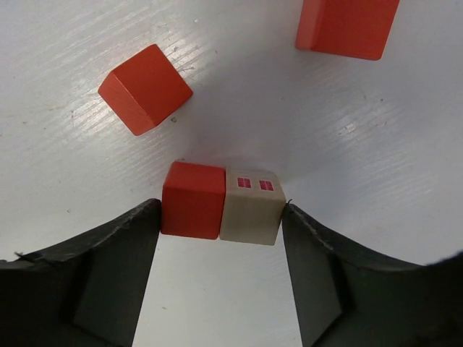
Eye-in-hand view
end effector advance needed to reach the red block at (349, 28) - 3.0 cm
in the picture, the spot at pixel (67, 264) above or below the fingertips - Below
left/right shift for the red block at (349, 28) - 5.1 cm to the right
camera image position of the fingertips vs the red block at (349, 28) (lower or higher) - Lower
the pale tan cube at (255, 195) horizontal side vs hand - Right
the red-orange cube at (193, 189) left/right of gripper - Left
